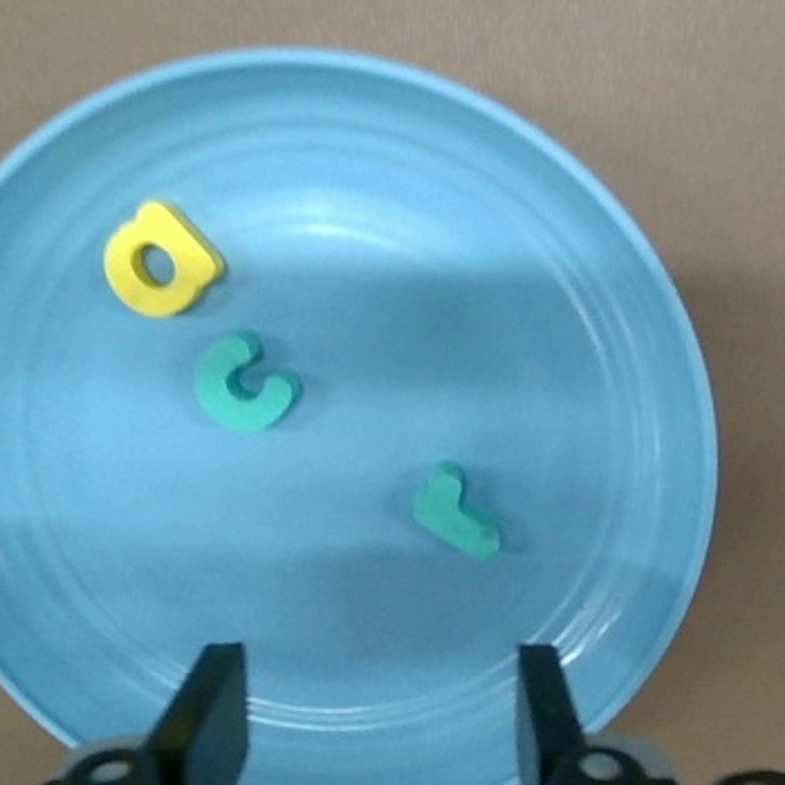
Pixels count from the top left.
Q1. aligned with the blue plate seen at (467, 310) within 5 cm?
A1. No.

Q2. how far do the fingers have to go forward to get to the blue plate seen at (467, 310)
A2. 6.1 cm.

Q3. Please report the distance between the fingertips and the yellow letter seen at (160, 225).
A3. 12.0 cm.

